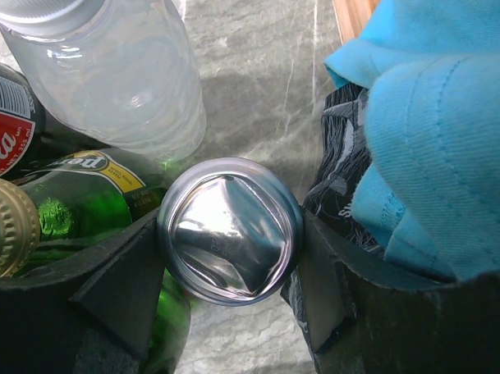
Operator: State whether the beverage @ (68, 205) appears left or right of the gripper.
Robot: left
